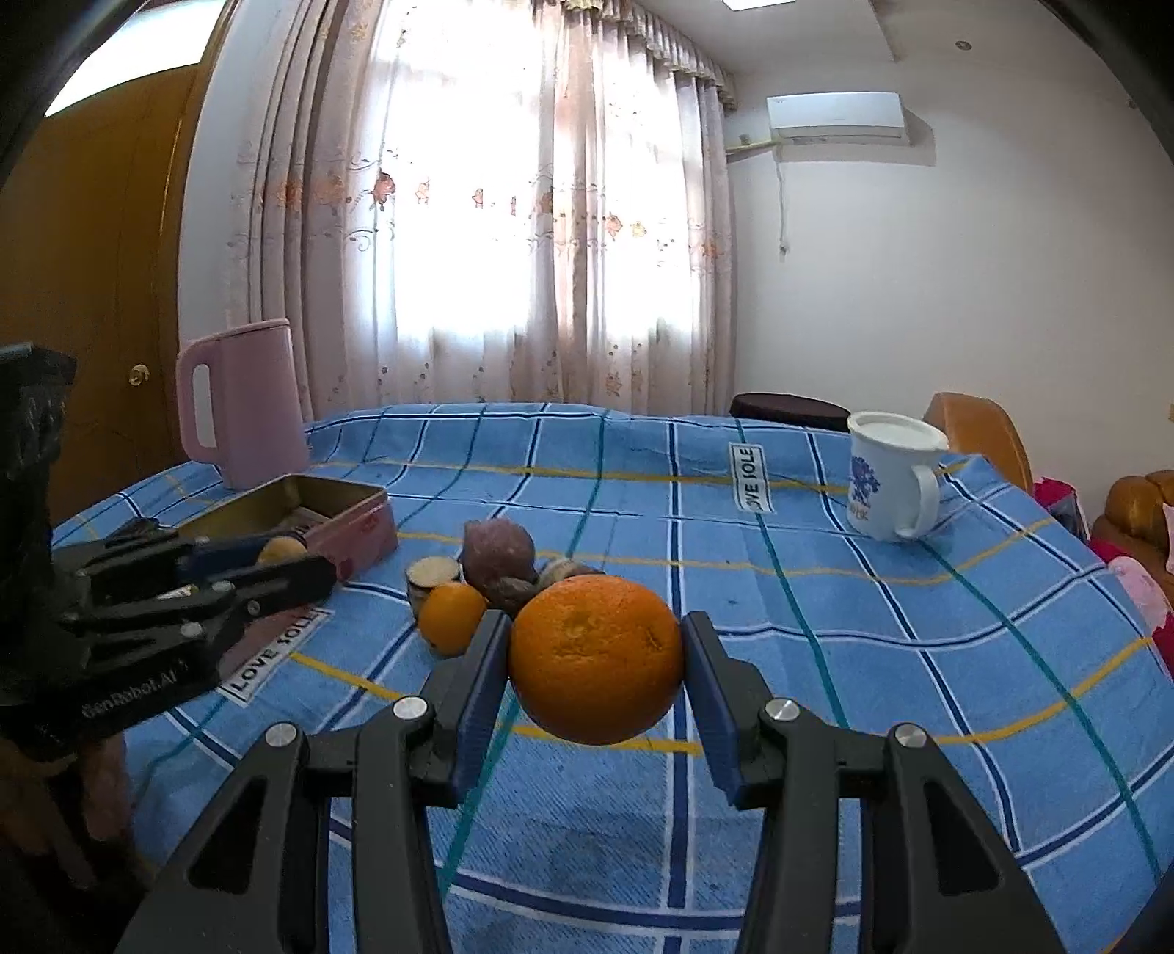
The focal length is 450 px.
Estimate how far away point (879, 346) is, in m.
1.913
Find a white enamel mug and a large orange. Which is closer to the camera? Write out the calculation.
White enamel mug: pixel (894, 494), depth: about 31.6 cm
Large orange: pixel (596, 657), depth: about 9.7 cm
Depths: 9.7 < 31.6
Closer: large orange
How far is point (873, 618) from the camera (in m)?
0.236
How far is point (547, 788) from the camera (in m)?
0.147
